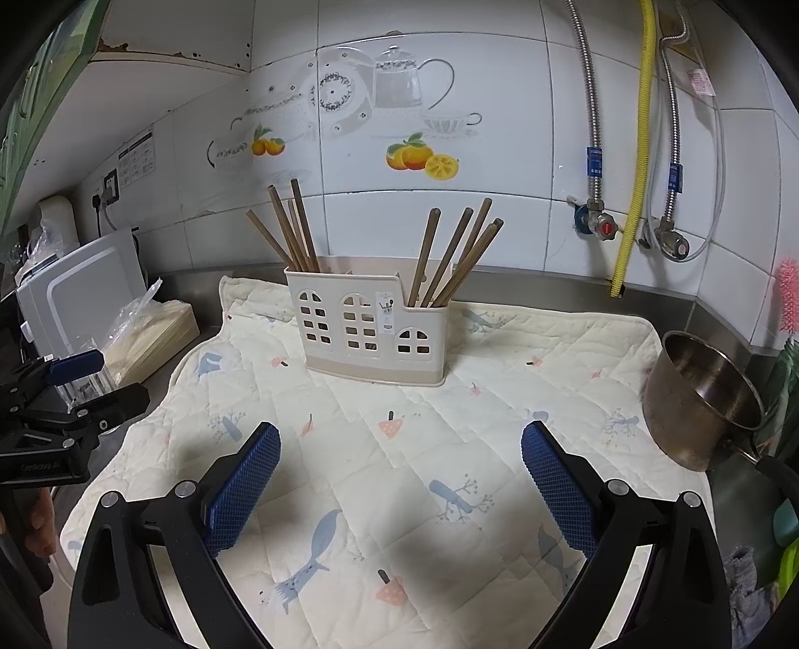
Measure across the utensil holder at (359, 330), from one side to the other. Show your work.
Real size ~ 15.5 cm
Edges: (364, 380), (366, 257)
Size in the image = sqrt((366 - 364)**2 + (380 - 257)**2) = 123 px
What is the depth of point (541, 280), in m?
0.395
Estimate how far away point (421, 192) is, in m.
0.390
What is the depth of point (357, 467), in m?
0.274
